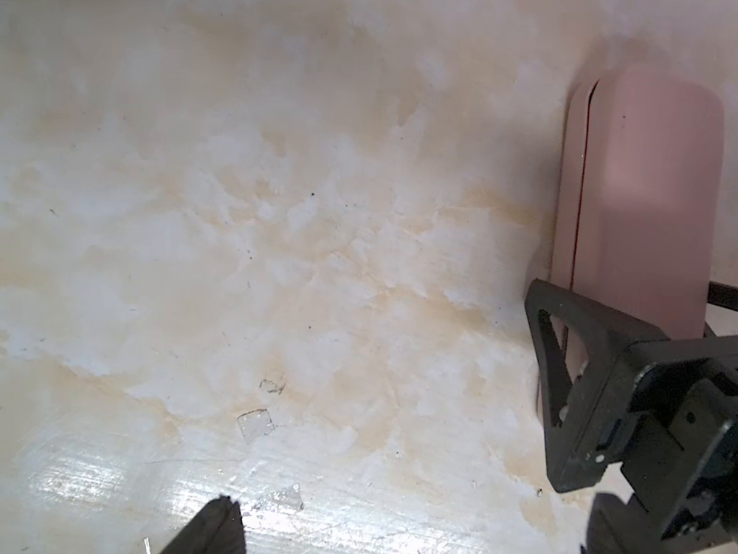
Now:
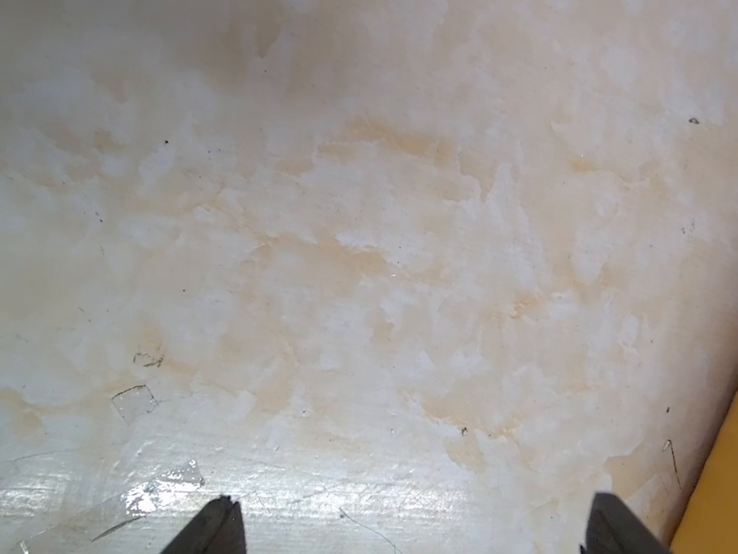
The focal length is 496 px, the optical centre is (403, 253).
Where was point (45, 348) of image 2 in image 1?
[190, 365]
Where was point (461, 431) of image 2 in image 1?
[537, 492]
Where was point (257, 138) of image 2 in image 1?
[388, 197]
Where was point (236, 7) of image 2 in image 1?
[384, 82]
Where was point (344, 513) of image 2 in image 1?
out of view
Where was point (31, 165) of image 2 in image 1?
[202, 204]
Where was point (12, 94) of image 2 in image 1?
[197, 143]
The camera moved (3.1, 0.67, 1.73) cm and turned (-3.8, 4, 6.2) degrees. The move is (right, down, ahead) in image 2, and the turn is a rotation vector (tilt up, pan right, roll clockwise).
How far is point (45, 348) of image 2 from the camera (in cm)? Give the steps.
Match in image 1: (190, 365)
Lens distortion: small, but non-square pixels can throw off triangulation
Estimated depth ~ 16.6 cm
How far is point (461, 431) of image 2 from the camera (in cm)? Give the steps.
Match in image 1: (537, 492)
Lens distortion: small, but non-square pixels can throw off triangulation
Estimated depth ~ 23.4 cm
